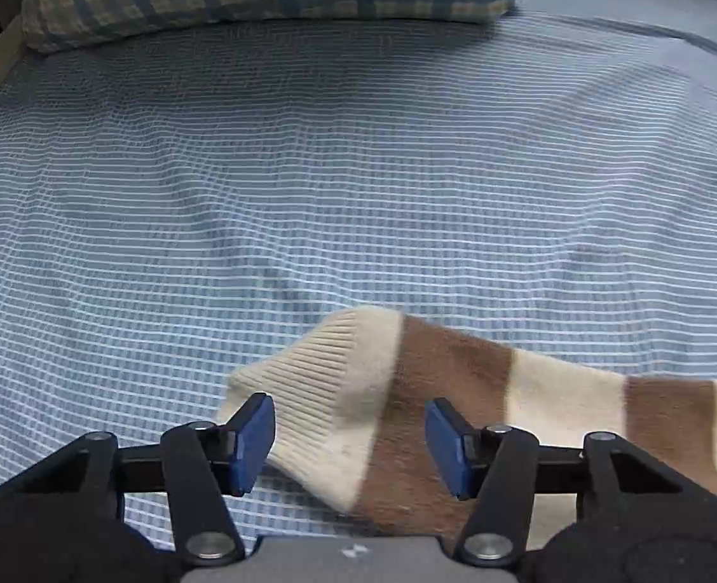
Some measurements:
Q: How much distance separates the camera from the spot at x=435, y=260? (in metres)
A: 0.305 m
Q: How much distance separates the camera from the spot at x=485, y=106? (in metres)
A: 0.366 m
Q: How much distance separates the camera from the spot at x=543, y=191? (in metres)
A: 0.327 m
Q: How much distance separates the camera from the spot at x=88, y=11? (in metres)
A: 0.388 m
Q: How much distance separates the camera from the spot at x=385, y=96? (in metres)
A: 0.374 m
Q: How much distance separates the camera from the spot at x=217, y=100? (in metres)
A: 0.377 m
